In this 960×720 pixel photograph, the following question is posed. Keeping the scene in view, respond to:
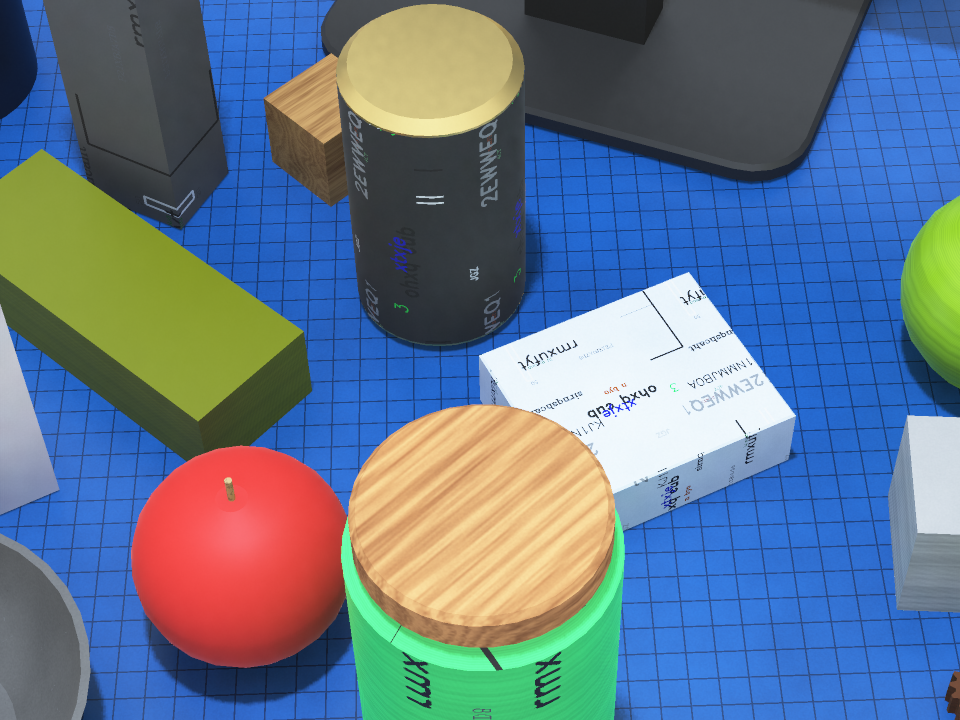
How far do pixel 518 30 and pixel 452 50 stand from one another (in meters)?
0.175

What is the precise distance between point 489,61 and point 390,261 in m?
0.087

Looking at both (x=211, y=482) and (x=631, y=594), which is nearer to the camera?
(x=211, y=482)

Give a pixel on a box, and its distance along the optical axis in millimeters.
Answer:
(650, 396), 730 millimeters

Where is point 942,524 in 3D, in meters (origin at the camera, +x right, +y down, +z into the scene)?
(0.153, 0.054, 0.669)

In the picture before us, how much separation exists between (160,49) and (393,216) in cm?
11.3

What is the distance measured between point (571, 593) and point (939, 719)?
198 millimetres

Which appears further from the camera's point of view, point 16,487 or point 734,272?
point 734,272

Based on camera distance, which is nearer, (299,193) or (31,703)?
(31,703)

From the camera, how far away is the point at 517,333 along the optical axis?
0.786 meters

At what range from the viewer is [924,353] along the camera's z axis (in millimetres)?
741

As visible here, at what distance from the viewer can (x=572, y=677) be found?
1.860 feet

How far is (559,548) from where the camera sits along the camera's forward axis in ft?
1.795

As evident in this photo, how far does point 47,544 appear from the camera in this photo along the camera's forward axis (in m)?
0.729

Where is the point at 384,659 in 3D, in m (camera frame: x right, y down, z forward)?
(-0.027, 0.083, 0.564)

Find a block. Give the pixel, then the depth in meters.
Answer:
[141,315], 0.748 meters

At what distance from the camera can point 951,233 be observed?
724 millimetres

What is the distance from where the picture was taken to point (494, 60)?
70.5 centimetres

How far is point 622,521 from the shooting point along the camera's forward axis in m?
0.722
